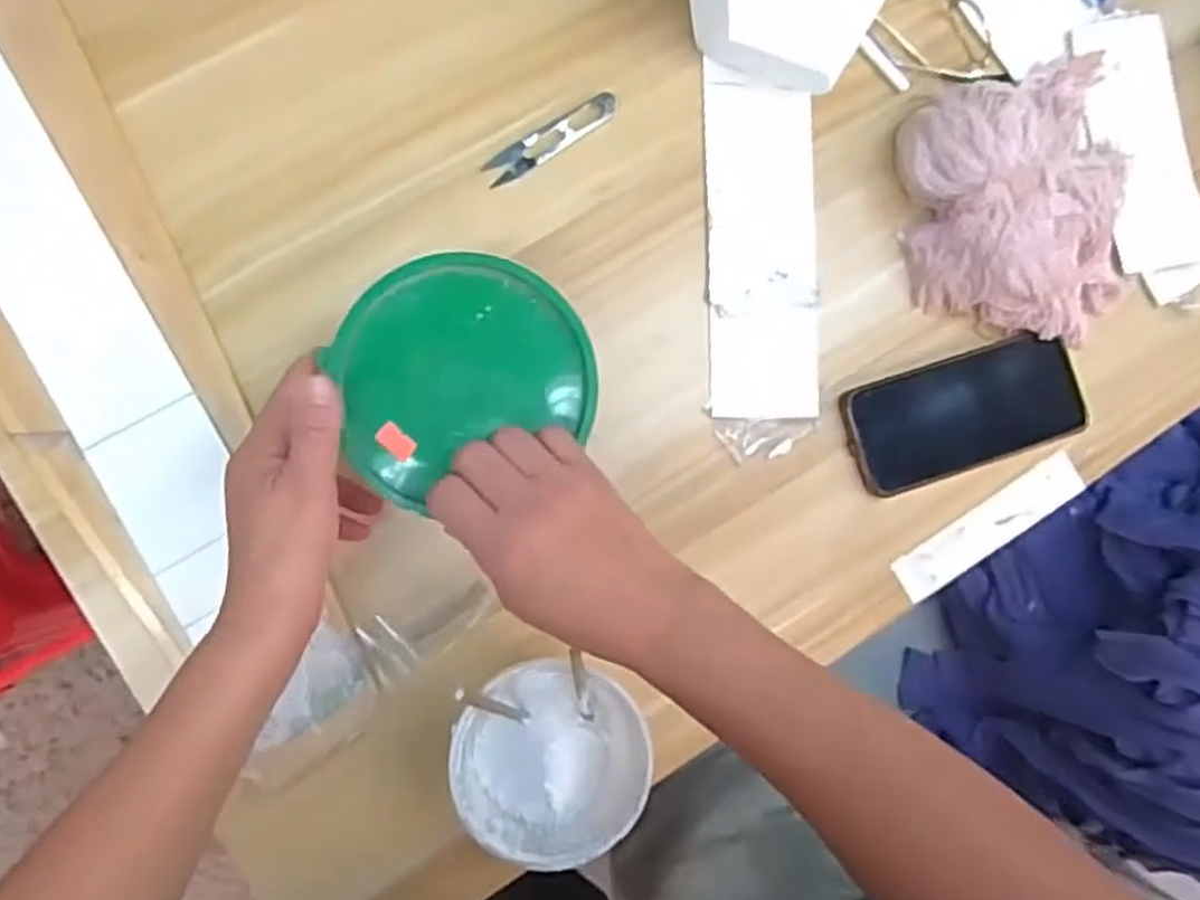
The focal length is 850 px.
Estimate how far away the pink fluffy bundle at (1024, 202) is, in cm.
58.1
